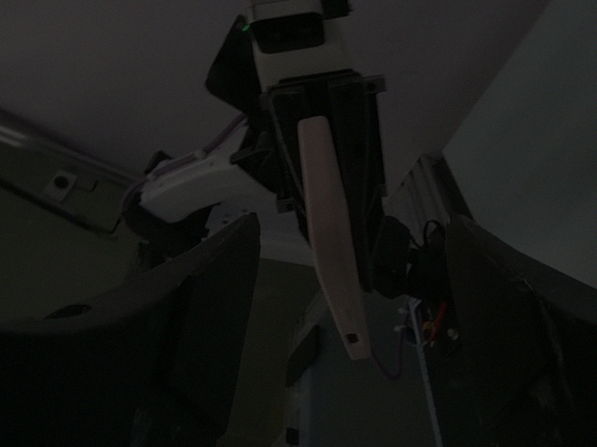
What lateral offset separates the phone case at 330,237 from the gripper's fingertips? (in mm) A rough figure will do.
left: 8
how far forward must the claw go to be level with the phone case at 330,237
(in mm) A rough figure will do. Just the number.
6
